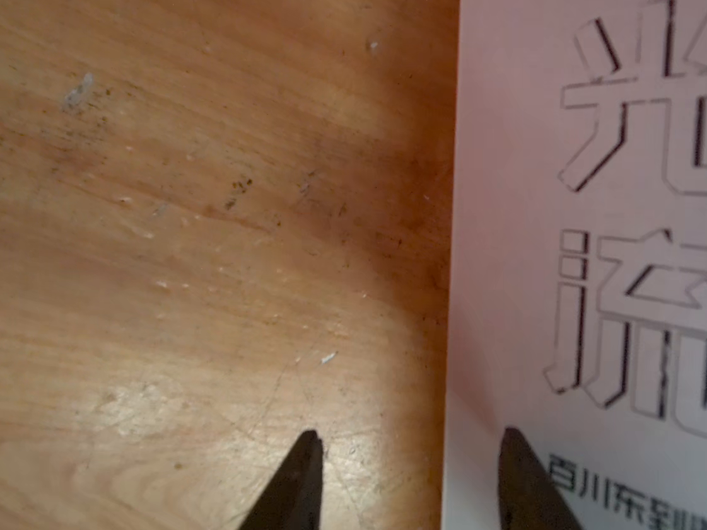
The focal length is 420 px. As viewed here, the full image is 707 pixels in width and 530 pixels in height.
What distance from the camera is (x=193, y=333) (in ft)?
0.471

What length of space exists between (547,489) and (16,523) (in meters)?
0.151

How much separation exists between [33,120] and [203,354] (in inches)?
3.12

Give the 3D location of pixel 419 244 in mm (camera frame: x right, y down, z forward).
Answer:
(24, -7, 150)

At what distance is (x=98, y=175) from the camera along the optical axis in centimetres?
13.2

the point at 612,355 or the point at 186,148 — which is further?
the point at 186,148

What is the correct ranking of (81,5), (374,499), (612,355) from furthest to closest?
(374,499)
(81,5)
(612,355)

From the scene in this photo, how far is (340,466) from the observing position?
0.517 ft

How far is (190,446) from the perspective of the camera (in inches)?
5.87

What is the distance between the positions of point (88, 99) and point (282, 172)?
0.186 ft

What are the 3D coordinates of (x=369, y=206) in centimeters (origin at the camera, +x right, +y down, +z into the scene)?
(0.7, -1.9, 14.5)

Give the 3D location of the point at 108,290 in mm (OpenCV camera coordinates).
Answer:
(-72, 6, 138)

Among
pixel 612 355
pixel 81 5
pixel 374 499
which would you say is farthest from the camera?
pixel 374 499

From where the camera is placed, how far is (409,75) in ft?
0.459

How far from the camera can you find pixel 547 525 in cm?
7.0

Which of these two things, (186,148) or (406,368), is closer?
(186,148)

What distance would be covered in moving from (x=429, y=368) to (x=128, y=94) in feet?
0.422

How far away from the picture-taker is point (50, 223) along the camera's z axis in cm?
13.3

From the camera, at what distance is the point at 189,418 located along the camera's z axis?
0.148 m

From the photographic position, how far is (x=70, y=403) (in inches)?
5.56

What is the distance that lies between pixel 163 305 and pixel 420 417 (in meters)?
0.094

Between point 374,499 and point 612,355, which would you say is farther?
point 374,499

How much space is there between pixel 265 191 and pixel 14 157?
0.067 m
